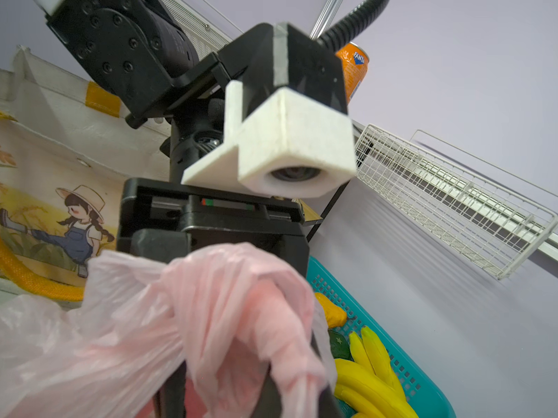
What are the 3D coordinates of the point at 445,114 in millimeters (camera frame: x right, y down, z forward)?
(334, -178, 446)

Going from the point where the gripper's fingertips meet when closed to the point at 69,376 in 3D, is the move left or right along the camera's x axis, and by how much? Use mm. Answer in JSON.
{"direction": "left", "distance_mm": 66}

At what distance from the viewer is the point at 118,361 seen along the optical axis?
79 millimetres

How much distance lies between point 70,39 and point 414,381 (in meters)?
0.578

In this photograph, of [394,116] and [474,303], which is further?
[394,116]

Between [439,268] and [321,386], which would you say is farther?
[439,268]

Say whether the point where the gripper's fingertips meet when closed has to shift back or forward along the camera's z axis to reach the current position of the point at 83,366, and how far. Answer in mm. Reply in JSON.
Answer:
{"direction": "back", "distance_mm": 20}

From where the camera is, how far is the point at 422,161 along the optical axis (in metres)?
0.447

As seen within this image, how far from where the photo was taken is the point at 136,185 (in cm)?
11.0

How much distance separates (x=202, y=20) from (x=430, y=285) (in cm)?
77.2

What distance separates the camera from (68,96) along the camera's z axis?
12.87 inches

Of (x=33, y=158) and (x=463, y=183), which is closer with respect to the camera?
(x=33, y=158)

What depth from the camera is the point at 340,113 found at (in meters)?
0.071

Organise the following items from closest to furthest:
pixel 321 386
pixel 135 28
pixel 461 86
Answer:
pixel 321 386 → pixel 135 28 → pixel 461 86

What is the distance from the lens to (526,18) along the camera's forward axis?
37.1 centimetres

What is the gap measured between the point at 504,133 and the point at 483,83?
0.333 feet

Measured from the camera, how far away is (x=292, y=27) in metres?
0.065

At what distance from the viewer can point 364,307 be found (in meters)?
0.525

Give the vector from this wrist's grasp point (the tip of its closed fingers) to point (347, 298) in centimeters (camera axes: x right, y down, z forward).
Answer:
(13.7, 12.4, 38.4)

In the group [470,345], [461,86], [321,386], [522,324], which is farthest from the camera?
[461,86]

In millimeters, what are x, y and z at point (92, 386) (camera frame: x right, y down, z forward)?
(-55, 50, 75)

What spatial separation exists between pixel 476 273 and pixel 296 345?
0.476 metres

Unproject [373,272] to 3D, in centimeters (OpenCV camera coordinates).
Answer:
(21.5, 13.4, 52.3)

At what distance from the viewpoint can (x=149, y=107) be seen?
0.525 feet

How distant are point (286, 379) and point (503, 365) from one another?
49.2cm

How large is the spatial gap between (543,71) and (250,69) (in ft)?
1.778

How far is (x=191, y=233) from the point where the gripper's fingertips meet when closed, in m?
0.060
